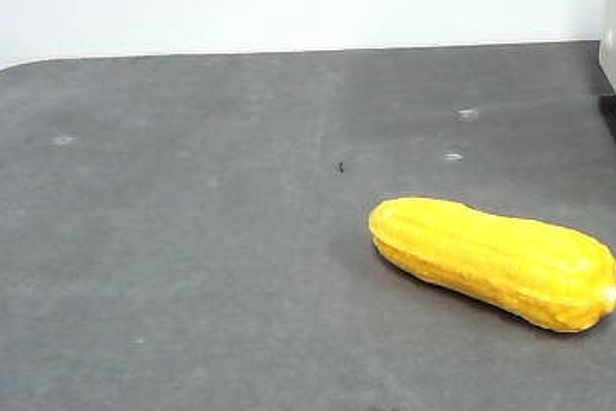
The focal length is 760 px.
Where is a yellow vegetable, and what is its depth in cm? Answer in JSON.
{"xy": [548, 274], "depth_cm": 32.9}
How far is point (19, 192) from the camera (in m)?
0.511
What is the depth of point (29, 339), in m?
0.368
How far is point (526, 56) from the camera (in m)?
0.698
